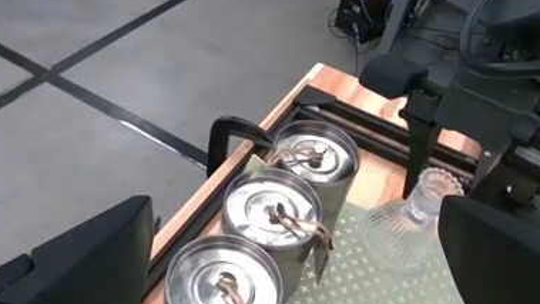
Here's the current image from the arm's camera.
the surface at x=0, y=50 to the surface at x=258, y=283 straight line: 2.4 metres
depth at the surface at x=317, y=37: 2.8 metres
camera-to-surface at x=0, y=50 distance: 2.3 metres
